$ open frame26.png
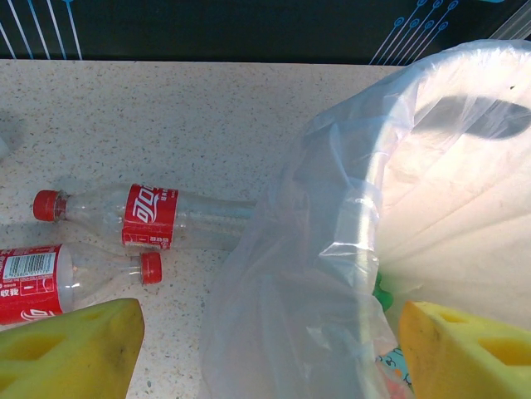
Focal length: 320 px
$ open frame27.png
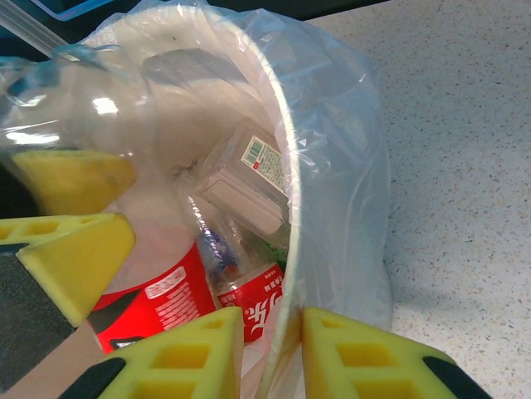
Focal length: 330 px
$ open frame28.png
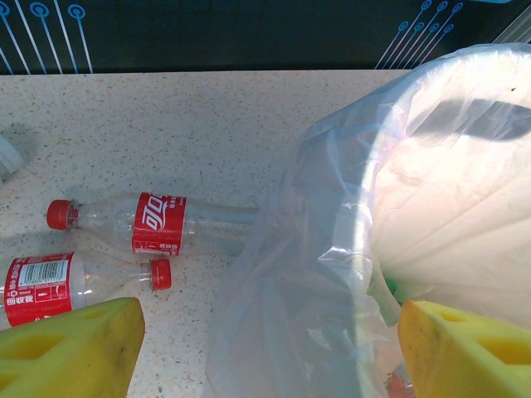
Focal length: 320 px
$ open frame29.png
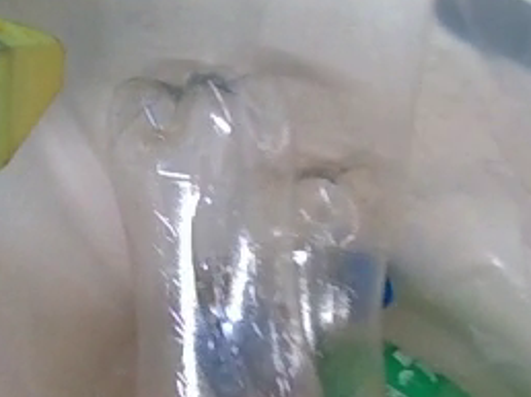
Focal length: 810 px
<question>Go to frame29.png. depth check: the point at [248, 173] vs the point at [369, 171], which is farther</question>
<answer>the point at [369, 171]</answer>
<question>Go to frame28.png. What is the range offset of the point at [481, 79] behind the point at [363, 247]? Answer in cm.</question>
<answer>~7.0 cm</answer>
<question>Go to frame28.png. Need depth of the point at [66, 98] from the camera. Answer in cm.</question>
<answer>~41.2 cm</answer>
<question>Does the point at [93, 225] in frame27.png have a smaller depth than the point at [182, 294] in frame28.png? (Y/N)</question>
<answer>Y</answer>
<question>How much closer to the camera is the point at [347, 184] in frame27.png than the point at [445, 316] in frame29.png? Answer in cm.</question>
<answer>27.7 cm</answer>
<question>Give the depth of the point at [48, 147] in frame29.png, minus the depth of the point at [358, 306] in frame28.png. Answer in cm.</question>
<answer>20.8 cm</answer>
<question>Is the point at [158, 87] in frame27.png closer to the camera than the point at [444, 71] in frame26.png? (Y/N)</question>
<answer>N</answer>
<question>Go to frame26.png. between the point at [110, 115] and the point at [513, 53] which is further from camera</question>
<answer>the point at [110, 115]</answer>
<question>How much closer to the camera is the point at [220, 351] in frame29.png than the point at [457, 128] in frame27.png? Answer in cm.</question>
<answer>10.8 cm</answer>
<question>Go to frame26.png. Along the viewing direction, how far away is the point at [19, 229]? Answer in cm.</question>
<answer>~32.0 cm</answer>
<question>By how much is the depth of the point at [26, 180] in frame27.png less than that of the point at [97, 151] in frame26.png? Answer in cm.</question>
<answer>19.9 cm</answer>
